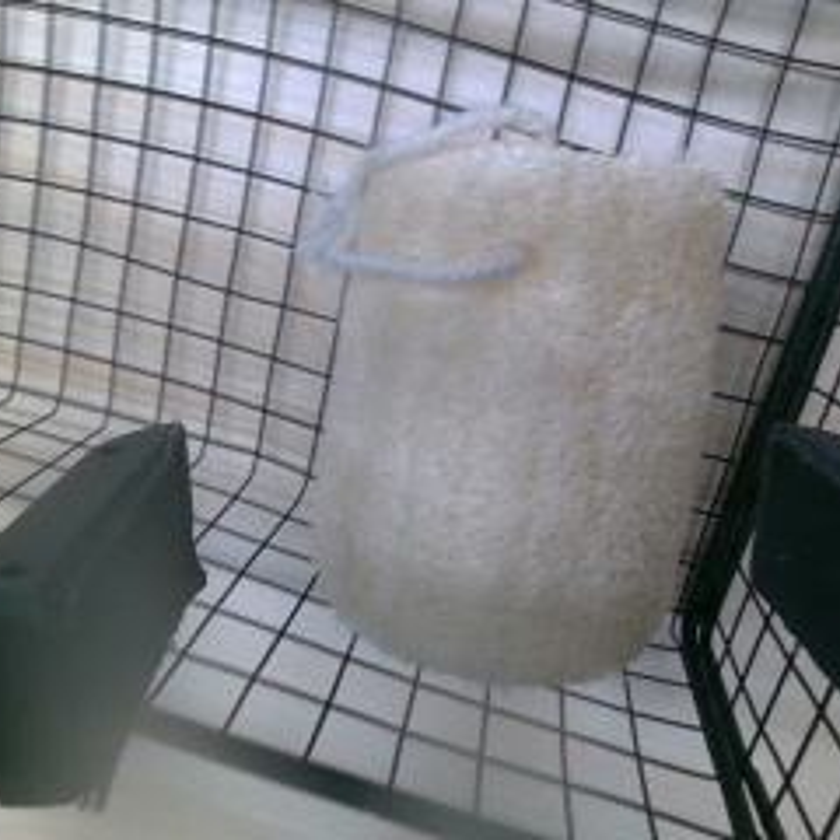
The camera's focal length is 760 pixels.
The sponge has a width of 0.058m.
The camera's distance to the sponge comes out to 0.108m.
